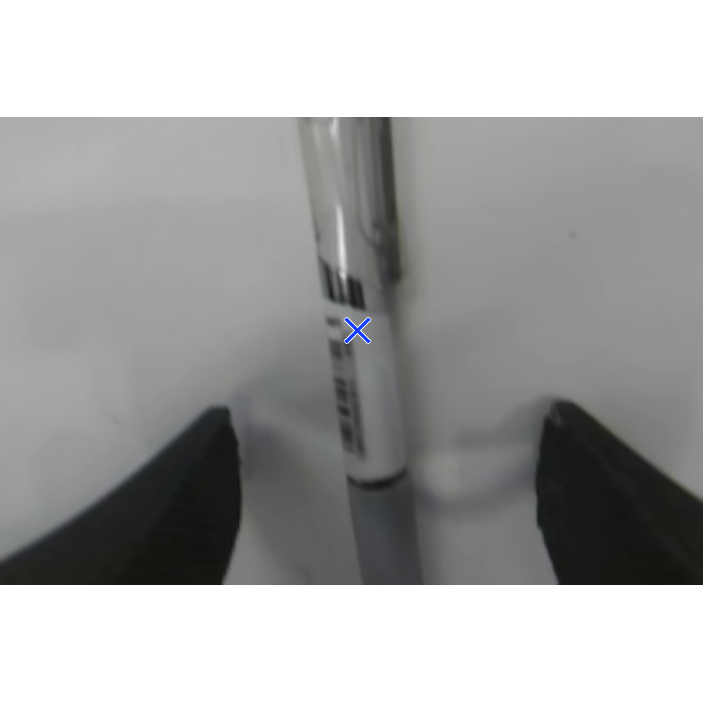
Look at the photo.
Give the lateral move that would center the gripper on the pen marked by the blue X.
Around 0.5 cm left.
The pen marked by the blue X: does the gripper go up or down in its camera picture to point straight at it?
Needs to go up.
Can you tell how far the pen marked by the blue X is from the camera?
It's 11.0 cm away.
